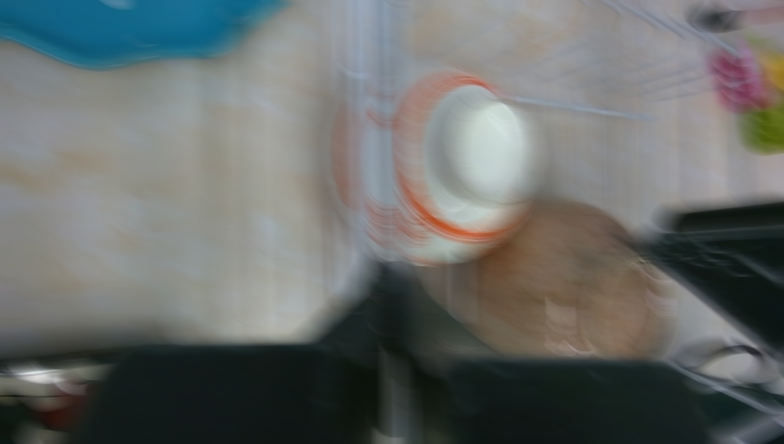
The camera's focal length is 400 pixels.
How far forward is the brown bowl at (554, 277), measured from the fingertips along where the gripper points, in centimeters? Around 3.4 centimeters.
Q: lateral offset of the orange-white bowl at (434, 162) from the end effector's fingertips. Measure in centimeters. Right 1.6 centimeters.
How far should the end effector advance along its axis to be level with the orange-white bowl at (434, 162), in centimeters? Around 5.4 centimeters.
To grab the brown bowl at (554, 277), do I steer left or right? Right.
